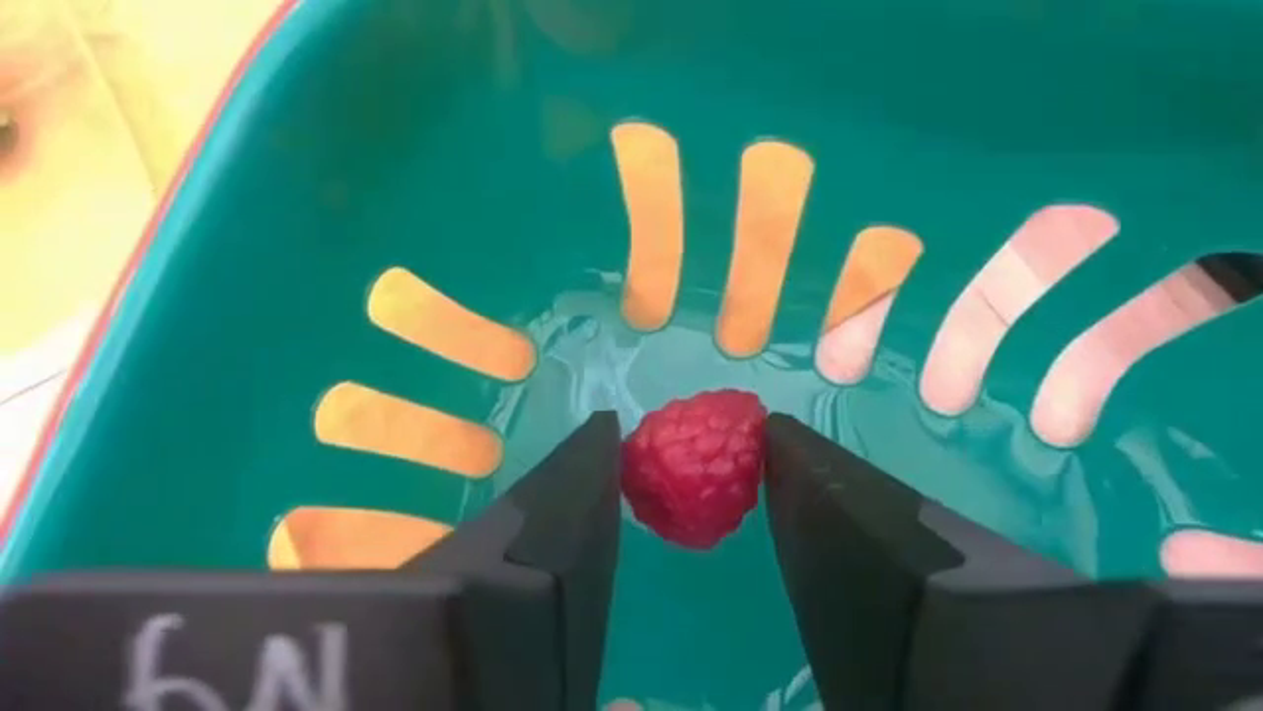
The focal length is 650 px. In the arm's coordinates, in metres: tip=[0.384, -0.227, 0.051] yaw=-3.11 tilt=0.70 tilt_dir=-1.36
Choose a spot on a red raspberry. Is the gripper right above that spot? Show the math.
Red raspberry: pixel (693, 463)
Where the gripper would land: (689, 464)
Error right in the image ≈ 0.001 m
Error up in the image ≈ -0.001 m
Image right, in the arm's axes = (cos(yaw), sin(yaw)) = (cos(-3.11), sin(-3.11)) = (-1.000, -0.032)
Image up, in the arm's axes = (-sin(yaw), cos(yaw)) = (0.032, -1.000)
Move = error right × image right + error up × image up = 0.001 × (-1.000, -0.032) + (-0.001) × (0.032, -1.000) = (-0.001, 0.001) m
New position = tip + move = (0.384, -0.227) + (-0.001, 0.001) = (0.383, -0.226) m
Distance to move = √((-0.001)² + 0.001²) = 0.001 m
Lined up (within 0.02 m)? 0.001 < 0.02, so yes
